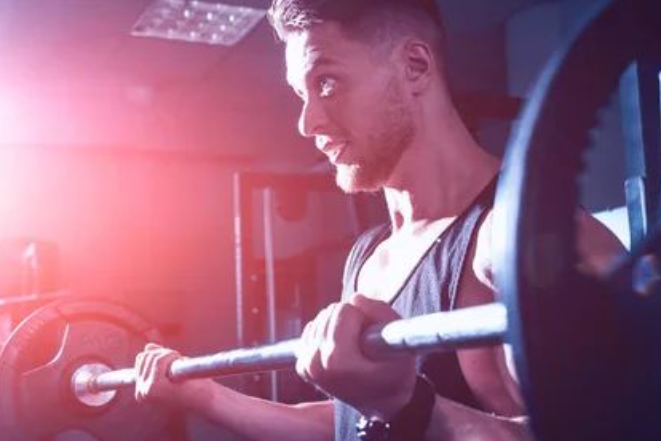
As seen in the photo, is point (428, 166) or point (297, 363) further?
point (428, 166)

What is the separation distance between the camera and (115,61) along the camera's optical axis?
453 centimetres

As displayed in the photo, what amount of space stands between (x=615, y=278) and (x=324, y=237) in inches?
225

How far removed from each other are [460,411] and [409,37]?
637 millimetres

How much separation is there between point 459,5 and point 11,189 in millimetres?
2817

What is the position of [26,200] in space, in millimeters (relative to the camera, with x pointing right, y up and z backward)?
(-1808, 119, -4914)

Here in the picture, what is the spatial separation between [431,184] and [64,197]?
414 cm

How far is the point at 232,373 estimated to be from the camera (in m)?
1.04

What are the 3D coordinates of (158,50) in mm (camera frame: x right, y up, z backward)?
(-917, 910, -4393)

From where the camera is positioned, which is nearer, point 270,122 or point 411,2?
point 411,2

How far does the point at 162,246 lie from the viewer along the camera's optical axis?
532cm

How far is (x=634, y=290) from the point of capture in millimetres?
484

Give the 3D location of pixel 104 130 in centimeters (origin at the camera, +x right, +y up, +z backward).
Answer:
(-141, 56, -514)

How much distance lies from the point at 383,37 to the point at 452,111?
178 millimetres

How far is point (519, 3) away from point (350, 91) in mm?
3004

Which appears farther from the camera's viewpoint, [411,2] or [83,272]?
[83,272]

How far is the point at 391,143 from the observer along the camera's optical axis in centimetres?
128

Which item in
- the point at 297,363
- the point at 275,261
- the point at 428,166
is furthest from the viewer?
the point at 275,261

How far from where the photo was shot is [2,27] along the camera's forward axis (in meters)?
3.90

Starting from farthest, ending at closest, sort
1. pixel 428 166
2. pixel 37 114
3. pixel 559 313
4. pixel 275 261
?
pixel 37 114
pixel 275 261
pixel 428 166
pixel 559 313

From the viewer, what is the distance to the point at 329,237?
6125 millimetres

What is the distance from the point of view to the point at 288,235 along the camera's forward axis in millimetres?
6140

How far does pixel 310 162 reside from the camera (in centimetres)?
616
